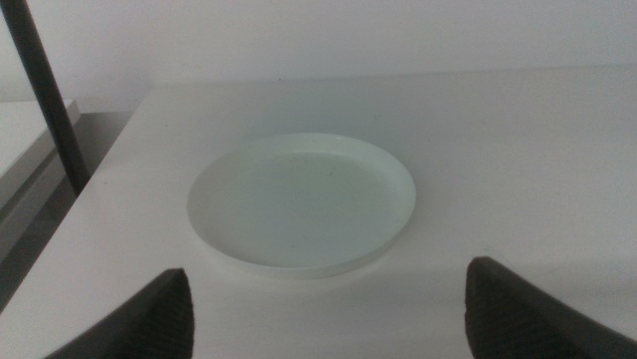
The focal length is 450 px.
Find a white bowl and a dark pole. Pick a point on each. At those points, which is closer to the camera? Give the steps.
White bowl: at (302, 200), depth ≈ 39.1 cm
Dark pole: at (23, 30), depth ≈ 35.5 cm
Compare the depths: 35.5 < 39.1
Closer: dark pole
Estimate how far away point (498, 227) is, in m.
0.357
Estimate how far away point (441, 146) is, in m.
0.469
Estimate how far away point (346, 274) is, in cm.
32.0
